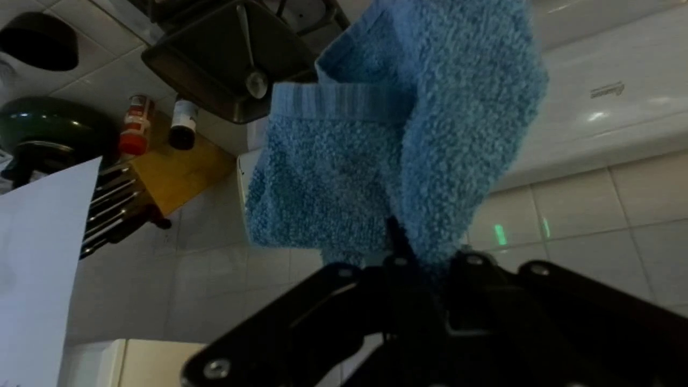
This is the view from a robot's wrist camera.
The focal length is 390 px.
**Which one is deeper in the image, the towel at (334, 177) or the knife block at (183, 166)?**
knife block

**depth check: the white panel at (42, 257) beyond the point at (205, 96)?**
No

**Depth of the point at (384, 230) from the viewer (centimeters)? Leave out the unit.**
16.1

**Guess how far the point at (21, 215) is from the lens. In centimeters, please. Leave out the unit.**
66.8

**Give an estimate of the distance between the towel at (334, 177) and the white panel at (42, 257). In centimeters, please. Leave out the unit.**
63.4

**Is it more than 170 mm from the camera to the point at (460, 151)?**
No

